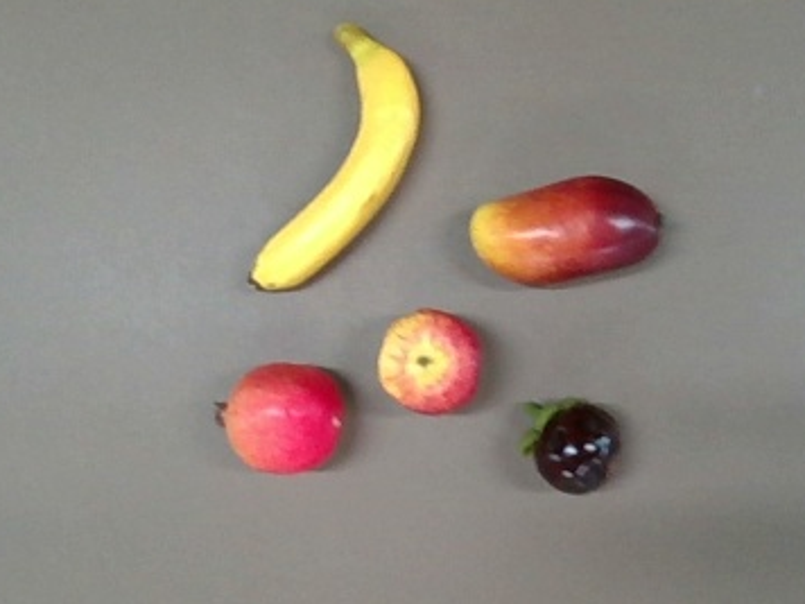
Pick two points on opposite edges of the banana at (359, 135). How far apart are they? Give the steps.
True size: about 16.7 cm
Edges: (308, 282), (390, 47)
Size in the image = sqrt((390 - 308)^2 + (282 - 47)^2) = 249 px
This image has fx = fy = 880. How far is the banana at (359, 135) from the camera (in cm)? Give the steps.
Distance from the camera = focal length * true size / size in the image = 880 * 16.7 / 249 = 59.0 cm
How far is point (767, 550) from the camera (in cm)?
61.0
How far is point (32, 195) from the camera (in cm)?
64.8
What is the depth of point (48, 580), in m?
0.674
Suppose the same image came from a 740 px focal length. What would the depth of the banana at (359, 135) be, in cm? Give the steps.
Distance from the camera = focal length * true size / size in the image = 740 * 16.7 / 249 = 49.6 cm
